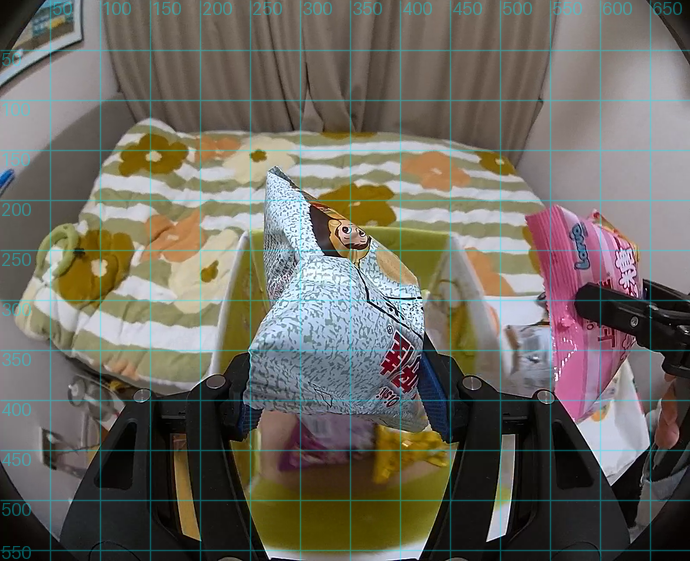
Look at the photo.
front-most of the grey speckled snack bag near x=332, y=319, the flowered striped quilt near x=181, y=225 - the grey speckled snack bag
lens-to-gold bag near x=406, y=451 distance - 190 millimetres
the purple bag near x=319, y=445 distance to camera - 203 millimetres
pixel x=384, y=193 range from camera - 817 millimetres
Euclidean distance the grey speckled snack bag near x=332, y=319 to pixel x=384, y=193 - 789 millimetres
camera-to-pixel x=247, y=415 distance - 70 millimetres
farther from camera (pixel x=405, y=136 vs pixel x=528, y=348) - pixel x=405, y=136
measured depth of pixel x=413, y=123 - 1079 millimetres
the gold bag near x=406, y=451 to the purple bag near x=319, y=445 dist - 78 millimetres
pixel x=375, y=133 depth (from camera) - 1071 millimetres
